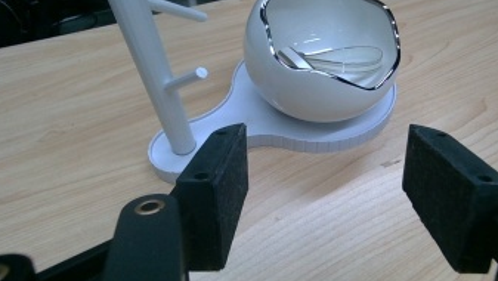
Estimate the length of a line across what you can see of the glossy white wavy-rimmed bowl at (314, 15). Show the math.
Real size ~ 12.4 cm
Edge pixels: (246, 34), (397, 62)
Size in pixels = sqrt((397 - 246)**2 + (62 - 34)**2) = 154 px
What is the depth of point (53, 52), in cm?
37.9
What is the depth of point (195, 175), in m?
0.073
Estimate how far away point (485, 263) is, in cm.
7.4
